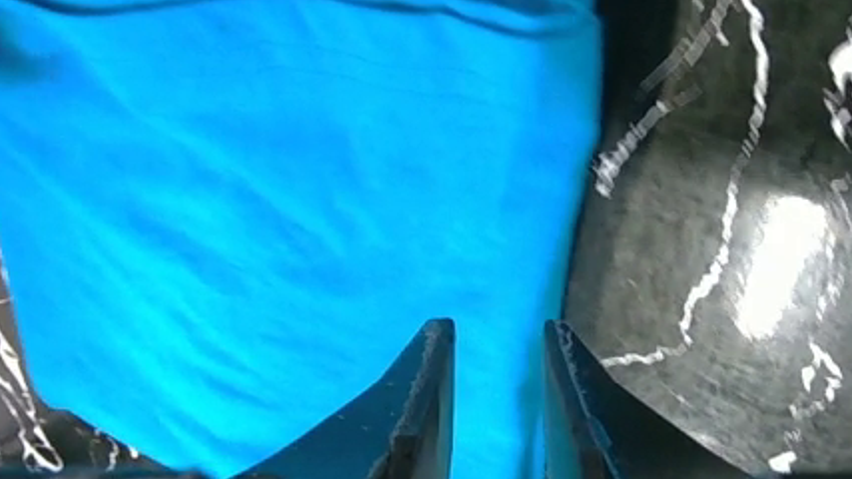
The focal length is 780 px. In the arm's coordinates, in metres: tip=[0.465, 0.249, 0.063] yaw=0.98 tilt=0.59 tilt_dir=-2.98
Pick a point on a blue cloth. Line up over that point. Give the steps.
Blue cloth: at (254, 4)
Spot straight below the gripper: (558, 259)
Gap right in the picture ≈ -0.072 m
Gap up in the picture ≈ 0.053 m
Picture right, in the arm's axes = (cos(yaw), sin(yaw)) = (cos(0.98), sin(0.98)) = (0.557, 0.830)
Picture up, in the arm's axes = (-sin(yaw), cos(yaw)) = (-0.830, 0.557)
Move = gap right · picture right + gap up · picture up = -0.072 · (0.557, 0.830) + 0.053 · (-0.830, 0.557) = (-0.084, -0.030) m
Target = tip + move = (0.465, 0.249) + (-0.084, -0.030) = (0.381, 0.219) m
Length of the move = √((-0.084)² + (-0.030)²) = 0.089 m
Lined up before the move (within 0.02 m)? 0.089 ≥ 0.02, so no
